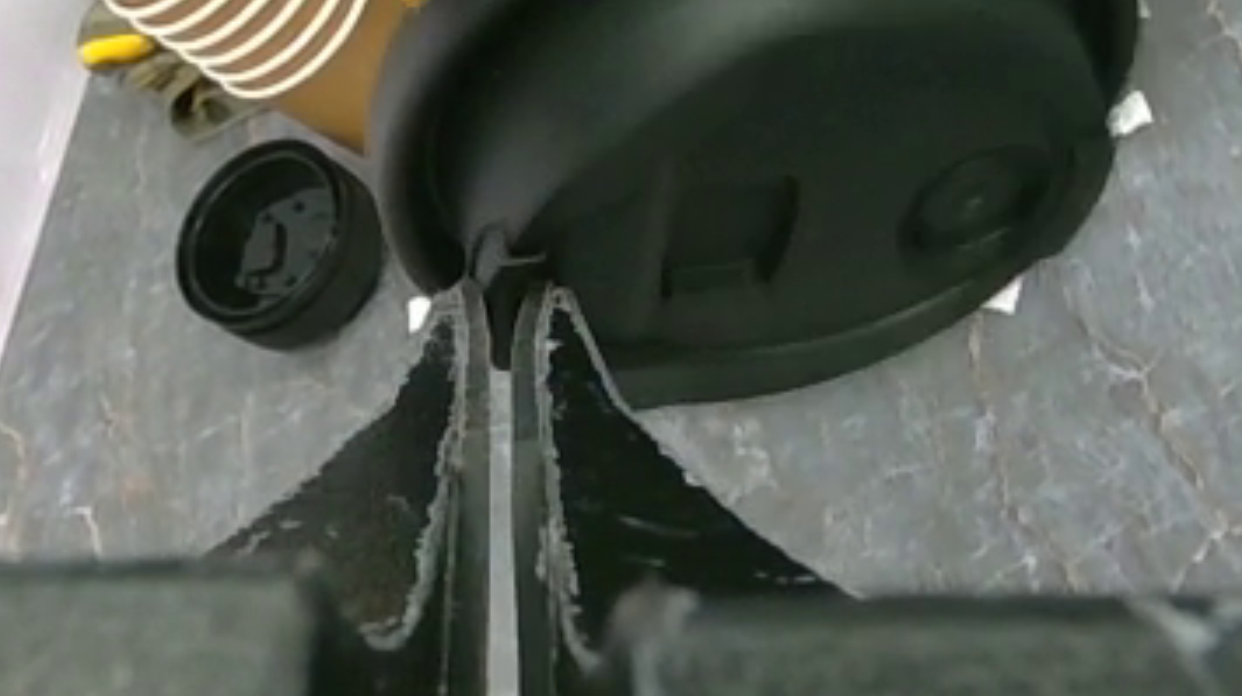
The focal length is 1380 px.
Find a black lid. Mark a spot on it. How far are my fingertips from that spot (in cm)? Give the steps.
Where the fingertips would meet: pixel (508, 323), depth ≈ 14.9 cm
Black lid: pixel (281, 253), depth ≈ 62.0 cm
Forward = object depth - fingertip depth = 62.0 - 14.9 = 47.1 cm
Right of the fingertips ≈ -10.8 cm
Down from the fingertips ≈ 2.7 cm
Straight-line distance = √(forward² + right² + down²) = √(47.1² + (-10.8)² + 2.7²) = 48.4 cm
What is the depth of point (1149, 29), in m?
0.473
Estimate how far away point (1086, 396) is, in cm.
42.4
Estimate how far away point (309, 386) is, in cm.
61.6
